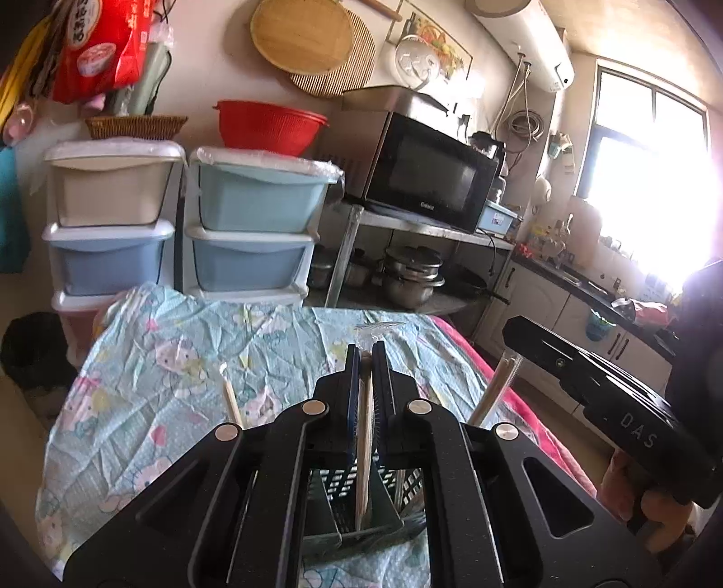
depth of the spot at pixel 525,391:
1339 millimeters
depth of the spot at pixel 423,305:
1136 millimeters
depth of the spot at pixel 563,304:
1222 millimeters
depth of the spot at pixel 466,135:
1300 millimeters
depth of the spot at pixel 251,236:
575 millimeters
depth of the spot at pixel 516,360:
135 millimeters
